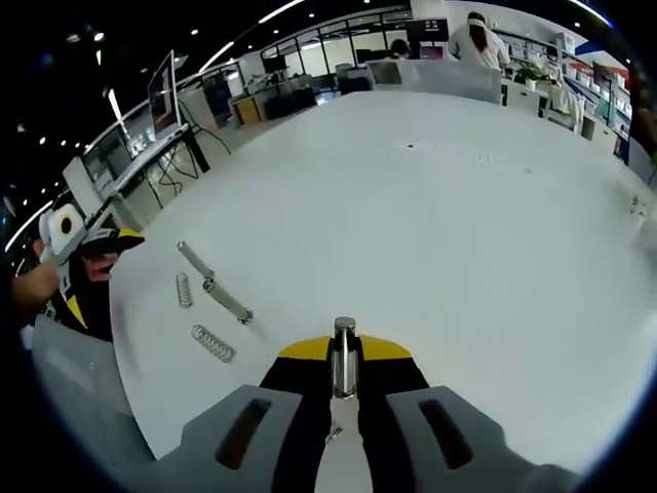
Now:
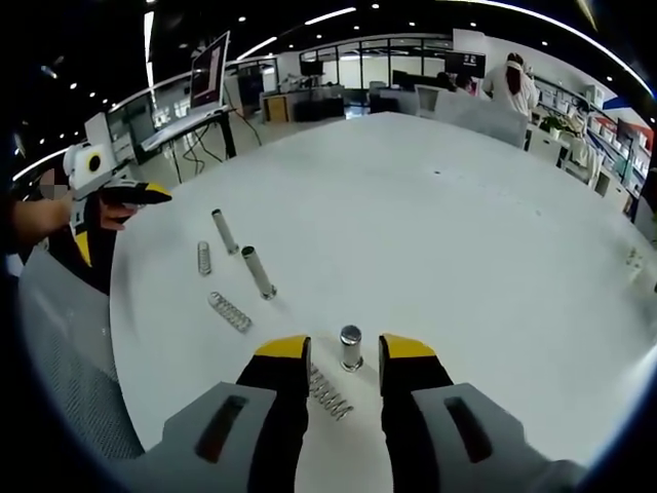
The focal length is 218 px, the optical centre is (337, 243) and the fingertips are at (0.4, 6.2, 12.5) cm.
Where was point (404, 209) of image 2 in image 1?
[379, 193]
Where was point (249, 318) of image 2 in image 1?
[231, 348]
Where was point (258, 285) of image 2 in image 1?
[232, 312]
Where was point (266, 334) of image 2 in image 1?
[250, 359]
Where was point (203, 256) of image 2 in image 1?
[183, 288]
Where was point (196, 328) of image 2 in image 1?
[187, 363]
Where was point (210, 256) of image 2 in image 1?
[189, 287]
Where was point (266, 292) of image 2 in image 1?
[242, 317]
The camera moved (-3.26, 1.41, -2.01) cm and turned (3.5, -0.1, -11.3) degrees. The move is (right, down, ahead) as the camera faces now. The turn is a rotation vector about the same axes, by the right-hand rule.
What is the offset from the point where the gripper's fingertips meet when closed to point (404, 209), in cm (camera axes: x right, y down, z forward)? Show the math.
Same point in image 1: (379, 193)
Lens distortion: too large to triangulate
Depth ≈ 28.6 cm
Right of the camera ≈ 9.3 cm
Down from the camera ≈ -4.7 cm
Offset = (right, down, depth) - fingertips = (9.3, -4.7, 28.6) - (0.4, 6.2, 12.5) = (8.9, -10.9, 16.1) cm
Between the fingers? no
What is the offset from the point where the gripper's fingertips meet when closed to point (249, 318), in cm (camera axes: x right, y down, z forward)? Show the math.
Same point in image 1: (231, 348)
Lens distortion: too large to triangulate
Depth ≈ 17.6 cm
Right of the camera ≈ -7.8 cm
Down from the camera ≈ 6.8 cm
Offset = (right, down, depth) - fingertips = (-7.8, 6.8, 17.6) - (0.4, 6.2, 12.5) = (-8.2, 0.6, 5.1) cm
Between the fingers? no
